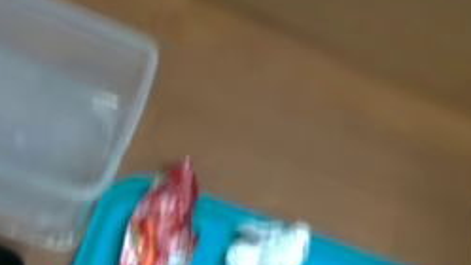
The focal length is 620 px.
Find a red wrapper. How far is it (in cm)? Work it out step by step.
Pixel: (159, 241)
Endpoints: (133, 216), (192, 230)
Size in pixels = sqrt((192 - 133)^2 + (230 - 216)^2) = 61 px
True size: about 5.6 cm
Depth = focal length * true size / size in pixels = 620 * 5.6 / 61 = 56.9 cm
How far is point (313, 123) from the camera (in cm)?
75.0
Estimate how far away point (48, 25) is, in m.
0.58
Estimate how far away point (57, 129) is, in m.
0.61
